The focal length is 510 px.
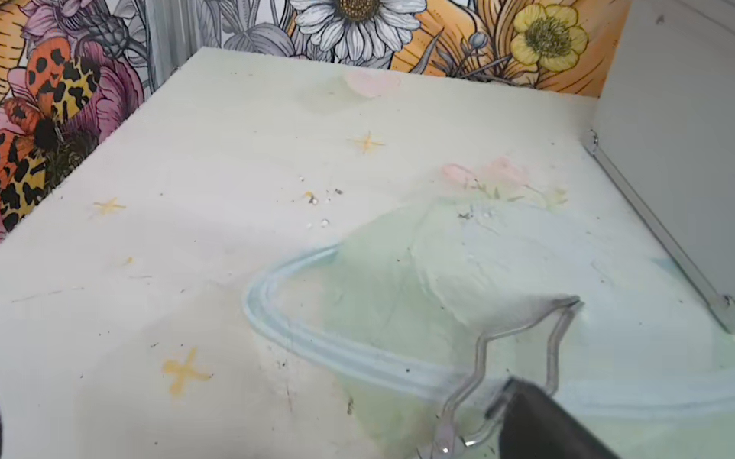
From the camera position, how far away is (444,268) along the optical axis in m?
0.320

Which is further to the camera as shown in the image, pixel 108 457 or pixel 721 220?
pixel 721 220

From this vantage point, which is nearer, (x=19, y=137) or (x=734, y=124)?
(x=734, y=124)

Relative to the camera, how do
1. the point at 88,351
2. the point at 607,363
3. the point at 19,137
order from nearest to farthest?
the point at 88,351 → the point at 607,363 → the point at 19,137

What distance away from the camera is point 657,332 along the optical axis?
1.007 ft

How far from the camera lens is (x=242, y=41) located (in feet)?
1.713

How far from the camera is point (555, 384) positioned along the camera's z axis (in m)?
0.274

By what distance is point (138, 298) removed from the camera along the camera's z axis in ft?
0.908

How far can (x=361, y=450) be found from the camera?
0.241 meters

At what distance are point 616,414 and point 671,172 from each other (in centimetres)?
14.0

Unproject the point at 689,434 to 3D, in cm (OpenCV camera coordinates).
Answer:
(12.8, 7.5, 27.0)

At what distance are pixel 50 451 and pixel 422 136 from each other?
0.312 meters

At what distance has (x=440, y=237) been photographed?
338 millimetres

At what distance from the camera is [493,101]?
467 mm

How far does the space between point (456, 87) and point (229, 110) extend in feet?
0.679

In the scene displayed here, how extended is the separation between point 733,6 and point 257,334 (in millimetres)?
280

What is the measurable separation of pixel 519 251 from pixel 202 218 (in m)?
0.194

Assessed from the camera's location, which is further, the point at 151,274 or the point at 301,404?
the point at 151,274

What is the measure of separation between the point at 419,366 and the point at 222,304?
0.341ft

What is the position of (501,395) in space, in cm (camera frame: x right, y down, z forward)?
(5.5, 6.6, 26.9)

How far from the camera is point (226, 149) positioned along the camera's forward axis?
1.256ft

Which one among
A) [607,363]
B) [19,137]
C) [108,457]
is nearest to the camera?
[108,457]

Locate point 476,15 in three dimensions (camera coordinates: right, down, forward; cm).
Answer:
(9.4, -18.1, 46.9)
